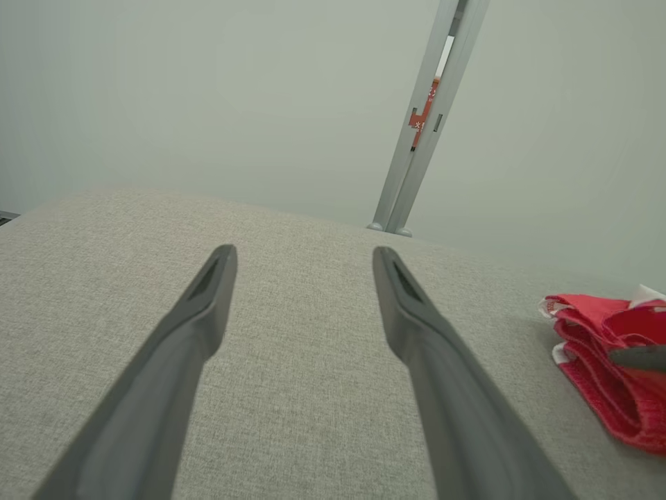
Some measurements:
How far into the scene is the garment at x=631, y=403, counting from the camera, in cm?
26.0 cm
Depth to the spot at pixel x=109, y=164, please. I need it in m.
0.725 m
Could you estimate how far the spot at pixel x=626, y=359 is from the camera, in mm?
247 mm
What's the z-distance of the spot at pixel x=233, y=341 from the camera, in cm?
24.8 cm
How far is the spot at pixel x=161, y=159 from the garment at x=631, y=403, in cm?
82.3 cm
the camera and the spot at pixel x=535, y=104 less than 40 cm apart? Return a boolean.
False
